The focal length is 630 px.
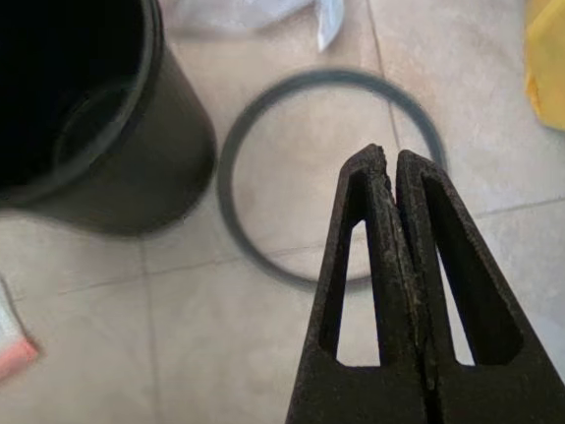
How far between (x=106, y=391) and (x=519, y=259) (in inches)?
18.45

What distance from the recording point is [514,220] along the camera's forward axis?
0.67 meters

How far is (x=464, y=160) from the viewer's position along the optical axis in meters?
0.69

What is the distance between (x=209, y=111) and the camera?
0.75m

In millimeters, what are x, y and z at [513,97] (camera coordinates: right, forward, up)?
(264, 695, 130)

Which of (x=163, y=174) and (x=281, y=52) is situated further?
(x=281, y=52)

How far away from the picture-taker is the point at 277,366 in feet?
2.23

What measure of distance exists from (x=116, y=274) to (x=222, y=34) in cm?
30.9

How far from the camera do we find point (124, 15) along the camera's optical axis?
62.6 centimetres

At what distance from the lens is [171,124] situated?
1.827 ft

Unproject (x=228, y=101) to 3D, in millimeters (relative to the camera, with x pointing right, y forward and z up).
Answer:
(-62, 752, 130)

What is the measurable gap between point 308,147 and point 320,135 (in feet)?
0.07

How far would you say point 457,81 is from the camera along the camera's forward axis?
0.71 m

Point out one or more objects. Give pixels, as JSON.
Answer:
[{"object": "hoop", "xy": [325, 179]}]

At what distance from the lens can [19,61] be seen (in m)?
0.67

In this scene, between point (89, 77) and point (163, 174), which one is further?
point (89, 77)

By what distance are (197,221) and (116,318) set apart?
5.42 inches
